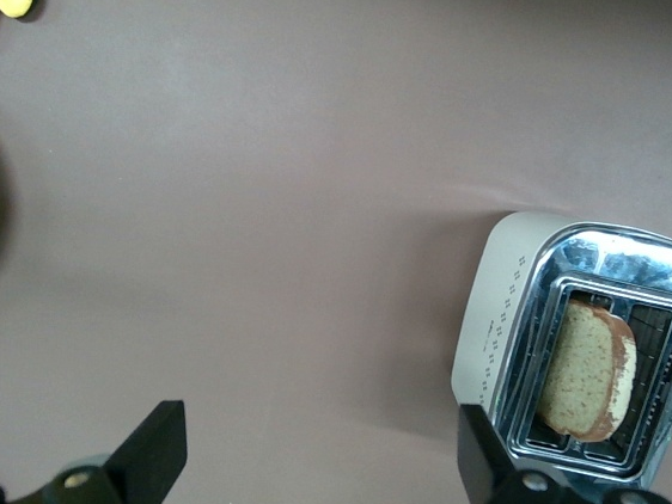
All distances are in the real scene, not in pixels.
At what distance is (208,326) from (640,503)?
53.1cm

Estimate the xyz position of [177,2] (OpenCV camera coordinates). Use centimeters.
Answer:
(-17.8, -28.0, 52.1)

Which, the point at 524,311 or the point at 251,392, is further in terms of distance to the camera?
the point at 251,392

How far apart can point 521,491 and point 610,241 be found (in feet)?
1.04

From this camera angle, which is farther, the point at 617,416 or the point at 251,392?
the point at 251,392

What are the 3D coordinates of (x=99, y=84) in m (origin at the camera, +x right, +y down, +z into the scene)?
(-0.272, -0.194, 0.540)

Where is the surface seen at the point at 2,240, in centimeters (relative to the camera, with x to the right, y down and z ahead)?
(-40.4, -1.4, 57.6)

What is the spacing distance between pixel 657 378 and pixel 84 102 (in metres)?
0.65

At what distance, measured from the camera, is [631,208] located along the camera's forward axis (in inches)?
20.49

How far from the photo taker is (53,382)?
1.966ft

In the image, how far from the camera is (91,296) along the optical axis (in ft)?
1.90

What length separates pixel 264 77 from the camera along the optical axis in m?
0.53

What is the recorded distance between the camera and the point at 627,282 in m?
0.36

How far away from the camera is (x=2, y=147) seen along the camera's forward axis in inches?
22.00

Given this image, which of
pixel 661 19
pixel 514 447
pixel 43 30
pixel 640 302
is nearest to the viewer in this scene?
pixel 640 302

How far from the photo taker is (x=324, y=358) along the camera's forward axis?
572mm

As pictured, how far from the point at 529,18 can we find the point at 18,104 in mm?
593

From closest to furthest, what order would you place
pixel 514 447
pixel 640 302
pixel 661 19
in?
pixel 640 302, pixel 514 447, pixel 661 19

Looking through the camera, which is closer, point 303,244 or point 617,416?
point 617,416

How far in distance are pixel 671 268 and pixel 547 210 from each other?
0.606 ft

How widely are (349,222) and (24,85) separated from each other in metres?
0.41

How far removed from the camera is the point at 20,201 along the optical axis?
0.57 meters

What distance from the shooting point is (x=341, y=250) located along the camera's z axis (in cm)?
55.0
